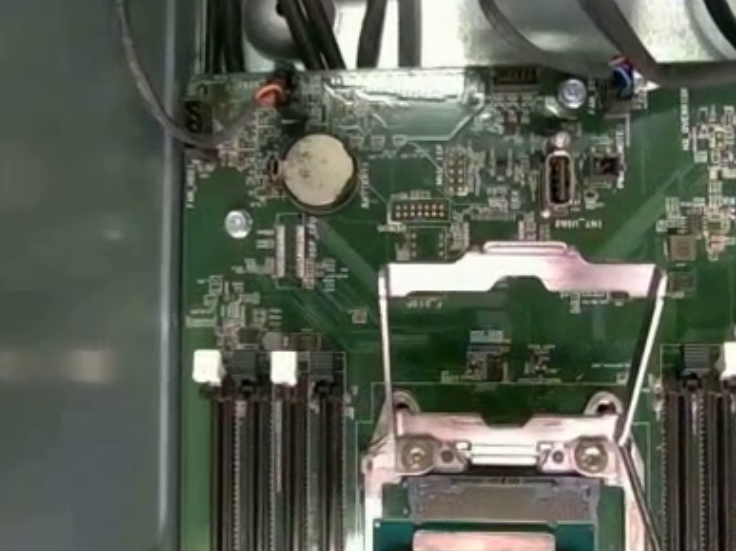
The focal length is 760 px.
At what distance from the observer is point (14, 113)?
0.137m

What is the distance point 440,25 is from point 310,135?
2.22 inches

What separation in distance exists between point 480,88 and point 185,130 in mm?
82

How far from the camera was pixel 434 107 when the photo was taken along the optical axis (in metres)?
0.214

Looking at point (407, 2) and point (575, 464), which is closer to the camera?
point (575, 464)

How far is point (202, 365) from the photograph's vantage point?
197mm

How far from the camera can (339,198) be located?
0.209m

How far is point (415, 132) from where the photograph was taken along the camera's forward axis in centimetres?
21.4

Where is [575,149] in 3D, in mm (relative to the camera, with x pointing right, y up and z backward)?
(58, 35, -209)

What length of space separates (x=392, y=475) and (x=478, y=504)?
2.14 inches

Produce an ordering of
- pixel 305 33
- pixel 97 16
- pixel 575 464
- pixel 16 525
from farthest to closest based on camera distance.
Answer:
pixel 305 33
pixel 575 464
pixel 97 16
pixel 16 525

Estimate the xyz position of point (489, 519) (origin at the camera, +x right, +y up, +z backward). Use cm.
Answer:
(2.5, -5.0, -15.1)

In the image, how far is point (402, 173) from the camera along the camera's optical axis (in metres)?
0.214

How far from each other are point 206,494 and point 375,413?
5.3 cm

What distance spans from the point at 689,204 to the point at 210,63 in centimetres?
14.7

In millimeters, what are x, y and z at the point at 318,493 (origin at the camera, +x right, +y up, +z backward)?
(-14, -60, -207)

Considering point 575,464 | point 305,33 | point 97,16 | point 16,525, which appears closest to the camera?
point 16,525

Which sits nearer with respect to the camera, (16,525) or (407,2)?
(16,525)

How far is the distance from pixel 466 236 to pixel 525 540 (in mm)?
89

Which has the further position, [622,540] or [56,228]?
[622,540]

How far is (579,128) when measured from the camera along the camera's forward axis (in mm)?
209

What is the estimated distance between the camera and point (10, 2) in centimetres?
13.6

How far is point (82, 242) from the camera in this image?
16.4cm
